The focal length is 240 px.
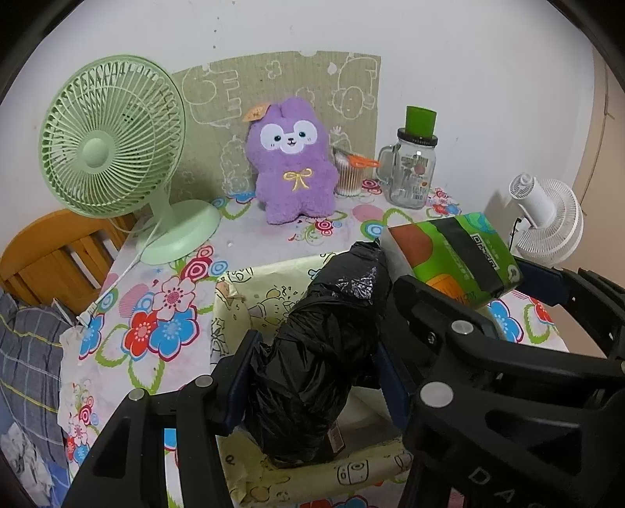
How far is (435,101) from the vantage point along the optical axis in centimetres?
37.9

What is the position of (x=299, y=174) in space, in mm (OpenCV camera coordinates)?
(-23, -149, 343)

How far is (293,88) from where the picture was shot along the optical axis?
13.35 inches

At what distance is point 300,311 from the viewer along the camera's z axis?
4.20 inches

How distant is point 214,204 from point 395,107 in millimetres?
426

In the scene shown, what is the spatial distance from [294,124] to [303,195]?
0.124 metres

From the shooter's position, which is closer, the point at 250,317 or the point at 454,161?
the point at 250,317

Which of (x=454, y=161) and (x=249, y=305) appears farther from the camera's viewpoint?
(x=454, y=161)

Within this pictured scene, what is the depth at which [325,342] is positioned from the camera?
0.316 feet

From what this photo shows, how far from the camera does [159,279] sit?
30.6cm

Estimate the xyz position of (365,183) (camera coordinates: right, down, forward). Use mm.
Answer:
(108, -194, 484)

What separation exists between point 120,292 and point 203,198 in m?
0.266

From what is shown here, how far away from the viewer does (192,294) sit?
11.33 inches

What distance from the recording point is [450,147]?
466 mm

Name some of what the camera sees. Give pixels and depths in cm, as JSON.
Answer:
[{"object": "black bag roll", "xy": [324, 336], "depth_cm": 9.8}]

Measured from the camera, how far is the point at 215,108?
334 mm

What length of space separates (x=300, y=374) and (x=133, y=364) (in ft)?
0.849

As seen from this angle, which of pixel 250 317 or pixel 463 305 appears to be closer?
pixel 463 305
